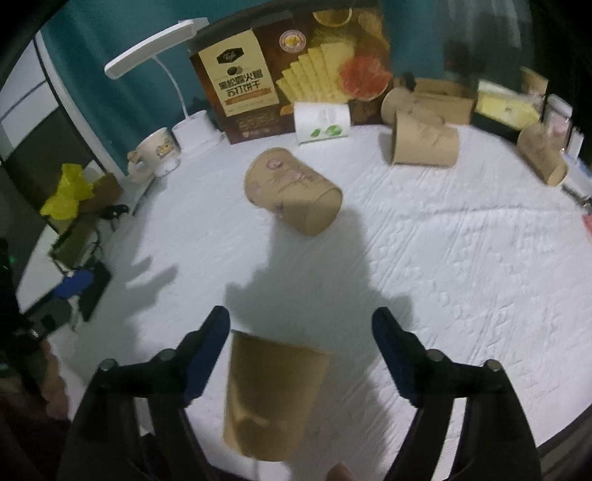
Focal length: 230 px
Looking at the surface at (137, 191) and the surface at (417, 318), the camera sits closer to the surface at (417, 318).
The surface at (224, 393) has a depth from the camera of 6.3 inches.
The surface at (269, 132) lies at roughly 15.2 inches from the camera.
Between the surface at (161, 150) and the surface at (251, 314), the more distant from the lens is the surface at (161, 150).
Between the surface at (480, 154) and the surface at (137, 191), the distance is 26.9 inches.
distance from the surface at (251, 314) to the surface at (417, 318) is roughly 5.7 inches
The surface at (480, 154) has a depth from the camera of 9.3 inches.
